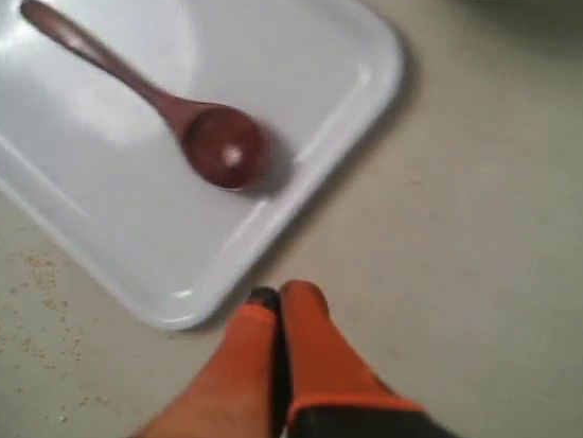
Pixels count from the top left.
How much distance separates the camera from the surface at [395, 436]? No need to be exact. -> 0.07 m
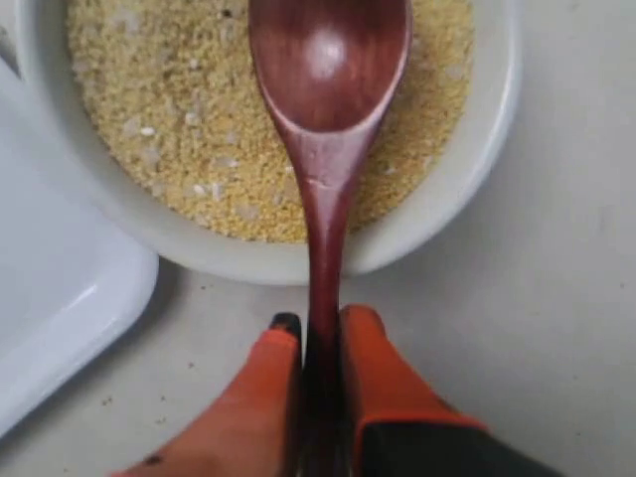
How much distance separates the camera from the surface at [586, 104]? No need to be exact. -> 0.20 m
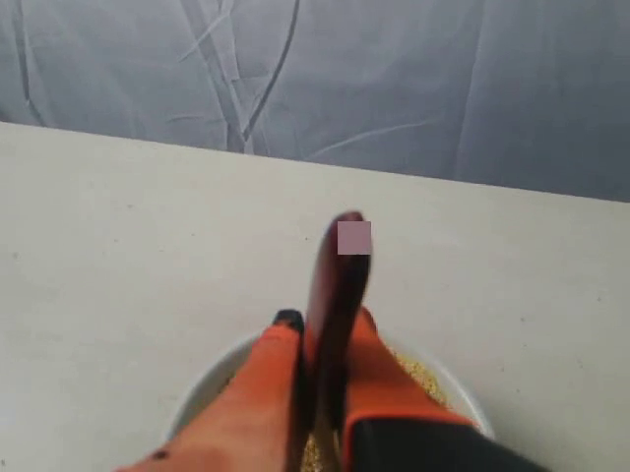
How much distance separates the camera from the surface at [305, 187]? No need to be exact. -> 0.38 m
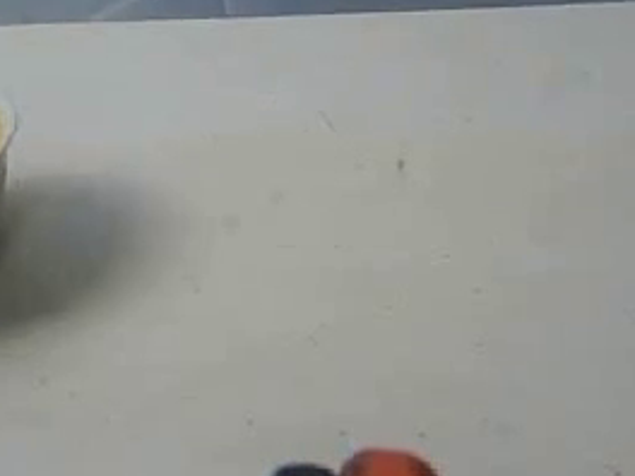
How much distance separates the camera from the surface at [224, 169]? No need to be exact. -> 0.55 m
